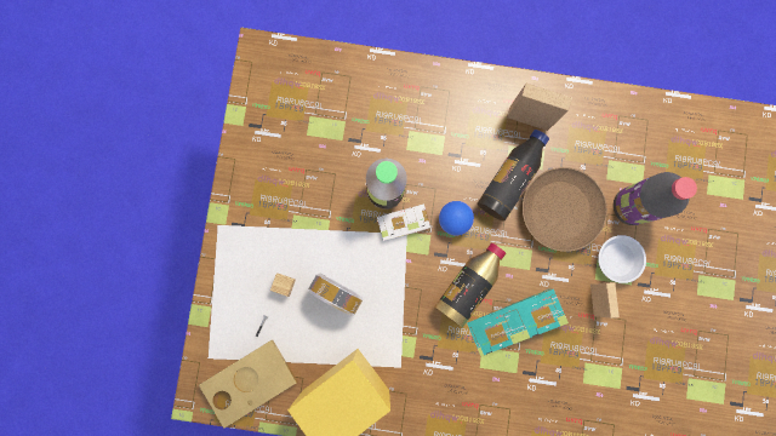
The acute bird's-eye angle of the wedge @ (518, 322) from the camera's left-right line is 22 deg.
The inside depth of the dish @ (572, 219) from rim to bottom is 1.0 in.
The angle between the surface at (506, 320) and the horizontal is 15 deg.
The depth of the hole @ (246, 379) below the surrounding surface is 0.4 in.
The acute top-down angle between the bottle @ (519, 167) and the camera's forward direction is 29 deg.
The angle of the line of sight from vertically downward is 6 deg.
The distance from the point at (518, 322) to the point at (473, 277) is 4.4 in.
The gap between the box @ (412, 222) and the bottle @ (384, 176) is 0.3 in.
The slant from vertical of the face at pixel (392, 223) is 90 deg.
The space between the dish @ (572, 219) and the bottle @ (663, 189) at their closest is 0.8 in.
